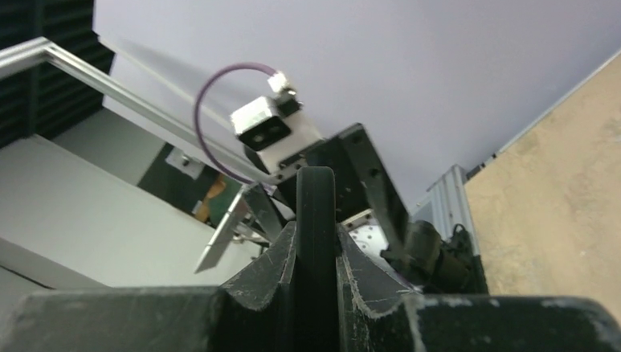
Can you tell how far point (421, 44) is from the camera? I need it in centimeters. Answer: about 65.5 cm
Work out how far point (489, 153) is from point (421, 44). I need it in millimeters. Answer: about 284 mm
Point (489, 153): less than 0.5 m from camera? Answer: nope
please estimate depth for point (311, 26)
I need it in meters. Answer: about 0.706 m
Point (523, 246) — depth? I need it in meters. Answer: about 0.507 m
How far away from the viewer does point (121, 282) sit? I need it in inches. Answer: about 99.2 in
